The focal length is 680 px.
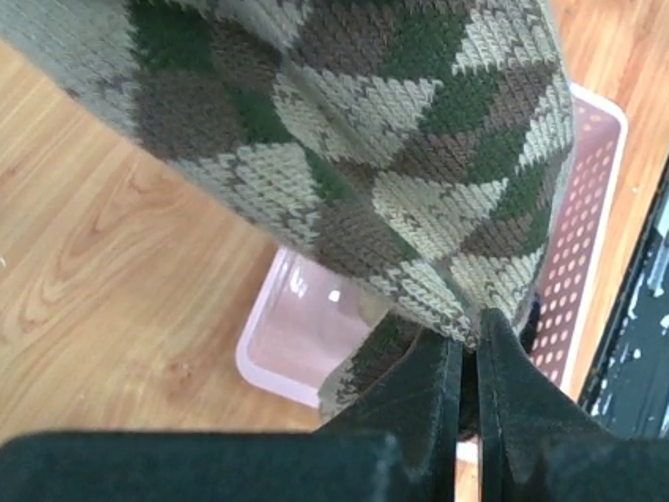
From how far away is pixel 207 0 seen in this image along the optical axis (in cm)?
9.7

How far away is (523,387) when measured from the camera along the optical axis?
9.2 cm

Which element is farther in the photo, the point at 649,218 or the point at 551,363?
the point at 649,218

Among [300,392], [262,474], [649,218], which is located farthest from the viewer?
[649,218]

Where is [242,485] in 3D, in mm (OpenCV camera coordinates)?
(-4, 11, 35)

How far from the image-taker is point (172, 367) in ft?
1.619

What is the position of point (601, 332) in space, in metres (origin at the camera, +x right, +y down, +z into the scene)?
(0.225, 0.069, 0.547)

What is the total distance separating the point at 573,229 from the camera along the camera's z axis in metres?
0.520

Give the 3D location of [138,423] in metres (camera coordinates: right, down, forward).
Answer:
(-0.123, 0.112, 0.481)

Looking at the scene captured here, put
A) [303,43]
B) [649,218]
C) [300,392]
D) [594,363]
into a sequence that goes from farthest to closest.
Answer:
[649,218], [594,363], [300,392], [303,43]

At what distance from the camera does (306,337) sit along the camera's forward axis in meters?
0.509

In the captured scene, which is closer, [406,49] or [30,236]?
[406,49]

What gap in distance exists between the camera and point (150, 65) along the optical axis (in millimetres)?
99

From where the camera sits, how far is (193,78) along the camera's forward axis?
0.101 metres

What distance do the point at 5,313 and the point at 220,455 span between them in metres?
0.497

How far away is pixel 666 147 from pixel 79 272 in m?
0.510

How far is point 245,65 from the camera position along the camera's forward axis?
4.08 inches

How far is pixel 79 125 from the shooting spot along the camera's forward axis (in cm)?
53.2

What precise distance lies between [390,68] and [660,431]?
1.724 ft

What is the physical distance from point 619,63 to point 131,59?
0.631 metres

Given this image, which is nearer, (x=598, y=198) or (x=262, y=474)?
(x=262, y=474)
